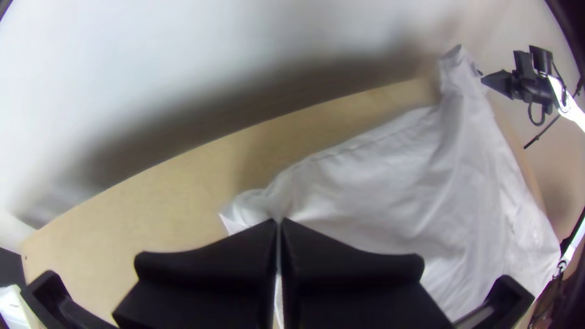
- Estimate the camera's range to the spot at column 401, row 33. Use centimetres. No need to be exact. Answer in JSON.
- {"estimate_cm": 46}
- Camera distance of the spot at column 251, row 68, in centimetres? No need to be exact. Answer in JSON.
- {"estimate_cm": 39}
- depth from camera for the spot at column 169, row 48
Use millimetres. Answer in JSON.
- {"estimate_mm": 263}
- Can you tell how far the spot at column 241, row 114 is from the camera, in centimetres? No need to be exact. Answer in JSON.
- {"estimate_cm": 49}
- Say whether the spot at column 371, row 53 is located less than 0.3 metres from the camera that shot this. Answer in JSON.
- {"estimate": false}
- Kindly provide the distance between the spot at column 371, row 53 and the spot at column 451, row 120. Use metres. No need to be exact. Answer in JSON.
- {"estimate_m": 0.34}
